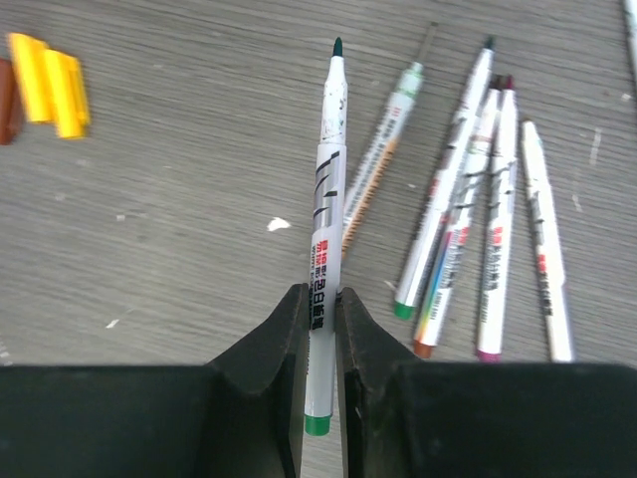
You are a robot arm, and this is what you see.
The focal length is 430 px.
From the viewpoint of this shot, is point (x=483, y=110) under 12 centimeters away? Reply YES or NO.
NO.
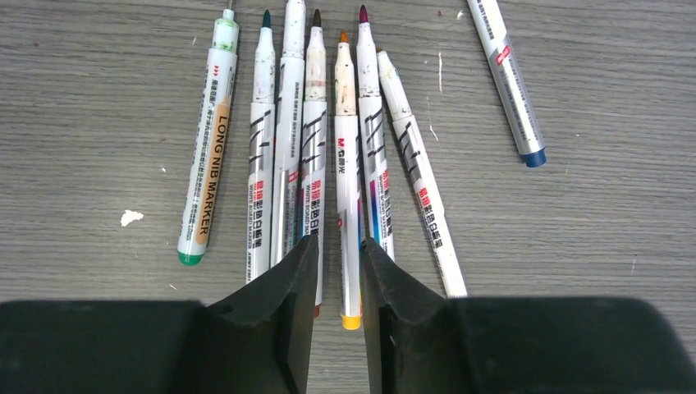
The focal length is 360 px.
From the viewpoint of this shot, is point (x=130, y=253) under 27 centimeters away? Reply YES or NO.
YES.
